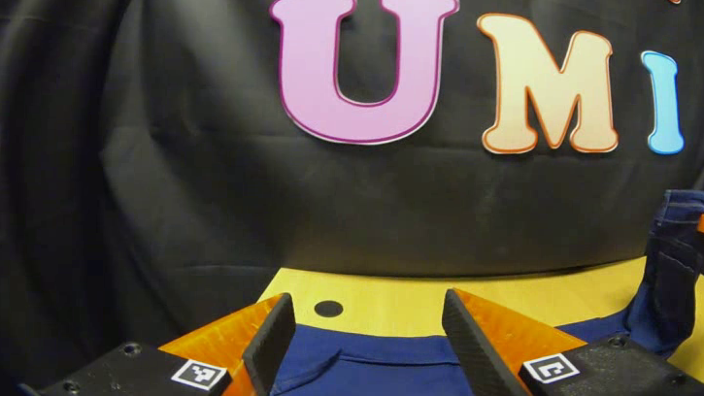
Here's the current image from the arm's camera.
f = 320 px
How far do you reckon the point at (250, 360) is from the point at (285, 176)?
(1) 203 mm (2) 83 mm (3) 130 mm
(1) 203 mm
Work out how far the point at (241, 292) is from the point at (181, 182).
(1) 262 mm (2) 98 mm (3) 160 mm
(3) 160 mm
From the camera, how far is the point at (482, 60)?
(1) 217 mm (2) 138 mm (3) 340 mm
(1) 217 mm
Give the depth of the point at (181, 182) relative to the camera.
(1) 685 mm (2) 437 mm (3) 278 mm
(3) 278 mm
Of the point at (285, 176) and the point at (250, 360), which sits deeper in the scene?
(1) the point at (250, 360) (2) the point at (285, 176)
(2) the point at (285, 176)
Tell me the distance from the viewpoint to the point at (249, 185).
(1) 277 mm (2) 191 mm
(1) 277 mm
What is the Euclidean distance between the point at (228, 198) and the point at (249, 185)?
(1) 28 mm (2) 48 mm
(1) 28 mm
